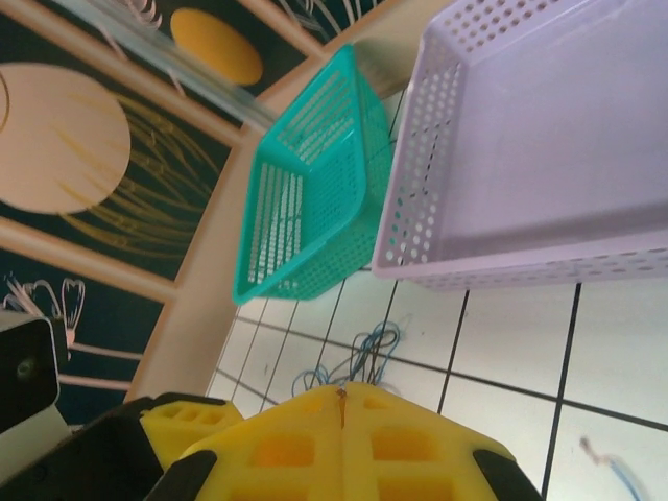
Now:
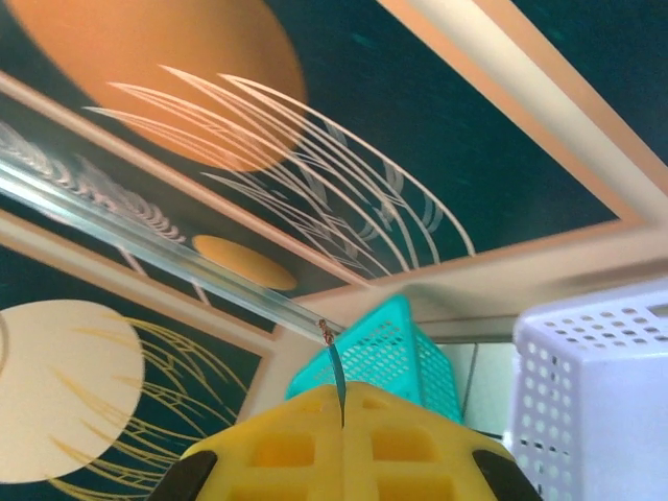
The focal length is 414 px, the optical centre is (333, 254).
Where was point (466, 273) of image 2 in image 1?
[397, 14]
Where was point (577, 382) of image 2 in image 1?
[465, 76]
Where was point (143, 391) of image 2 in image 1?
[131, 159]
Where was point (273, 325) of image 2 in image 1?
[241, 123]
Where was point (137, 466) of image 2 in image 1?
[131, 216]
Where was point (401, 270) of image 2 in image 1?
[348, 24]
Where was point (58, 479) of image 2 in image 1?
[68, 215]
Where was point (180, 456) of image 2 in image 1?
[165, 215]
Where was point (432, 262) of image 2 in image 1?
[371, 6]
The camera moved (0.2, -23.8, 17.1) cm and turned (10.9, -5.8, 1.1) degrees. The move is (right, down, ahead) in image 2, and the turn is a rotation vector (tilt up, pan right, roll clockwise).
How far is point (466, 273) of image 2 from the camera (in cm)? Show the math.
In image 1: (397, 14)
Lens distortion: small
With the camera's turn undone = (397, 14) rotated by (-10.9, 5.8, -1.1) degrees = (430, 105)
Parallax in y = 105 − 273 = -168 px
Pixels from centre = 105 − 254 = -149 px
Depth = (focal length × move down − pixels from centre × move ahead) / parallax = (414 × (-23.8) − (-149) × 17.1) / (-168) = (-9853.2 − (-2547.9)) / (-168) = -7305.3 / (-168) = 43.5 cm
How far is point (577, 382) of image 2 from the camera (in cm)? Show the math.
In image 1: (465, 76)
Lens distortion: small
With the camera's turn undone = (465, 76) rotated by (-10.9, 5.8, -1.1) degrees = (500, 156)
Parallax in y = 156 − 382 = -226 px
Pixels from centre = 156 − 254 = -98 px
Depth = (focal length × move down − pixels from centre × move ahead) / parallax = (414 × (-23.8) − (-98) × 17.1) / (-226) = (-9853.2 − (-1675.8)) / (-226) = -8177.4 / (-226) = 36.2 cm
